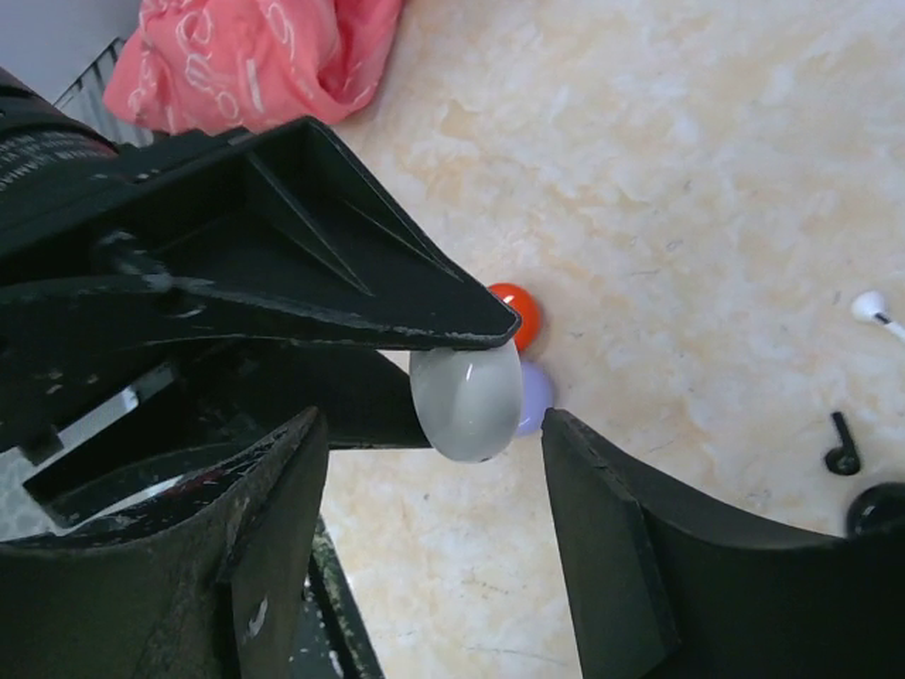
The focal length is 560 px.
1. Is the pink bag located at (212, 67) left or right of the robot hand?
Left
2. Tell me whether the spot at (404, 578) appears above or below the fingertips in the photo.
Below
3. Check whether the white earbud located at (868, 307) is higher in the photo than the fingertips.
Yes
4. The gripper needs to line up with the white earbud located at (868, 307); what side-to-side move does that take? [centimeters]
Right by 22.1 centimetres
